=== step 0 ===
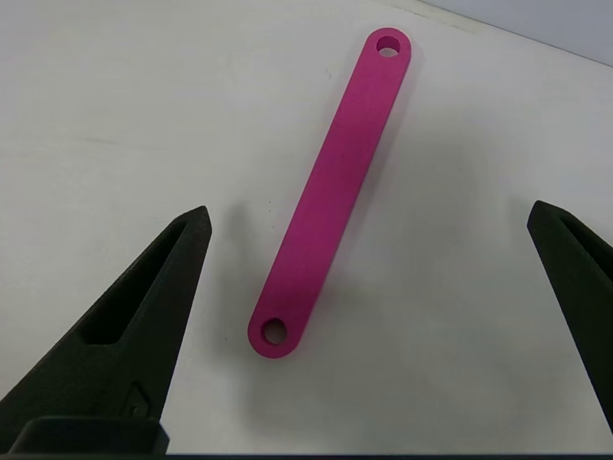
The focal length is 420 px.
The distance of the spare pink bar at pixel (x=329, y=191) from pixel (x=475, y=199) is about 0.05 m.
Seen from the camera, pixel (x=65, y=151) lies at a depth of 0.17 m.
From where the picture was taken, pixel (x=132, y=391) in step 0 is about 0.08 m away.
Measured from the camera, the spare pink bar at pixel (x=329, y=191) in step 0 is 0.15 m away.
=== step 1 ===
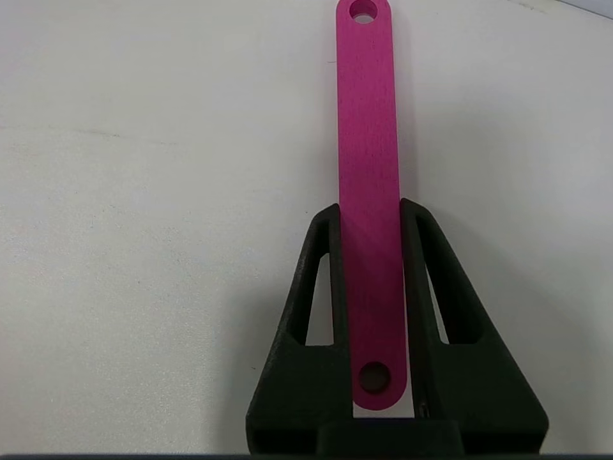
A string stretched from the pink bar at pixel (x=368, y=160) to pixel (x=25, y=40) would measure 0.12 m.
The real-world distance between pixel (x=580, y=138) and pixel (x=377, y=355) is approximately 0.09 m.
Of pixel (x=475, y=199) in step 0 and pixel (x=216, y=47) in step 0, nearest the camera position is pixel (x=475, y=199) in step 0.
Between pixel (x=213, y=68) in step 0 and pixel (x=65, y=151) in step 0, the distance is 0.07 m.
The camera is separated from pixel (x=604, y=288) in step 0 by 0.08 m.
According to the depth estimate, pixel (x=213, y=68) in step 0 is 0.17 m from the camera.
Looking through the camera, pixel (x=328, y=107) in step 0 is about 0.16 m away.
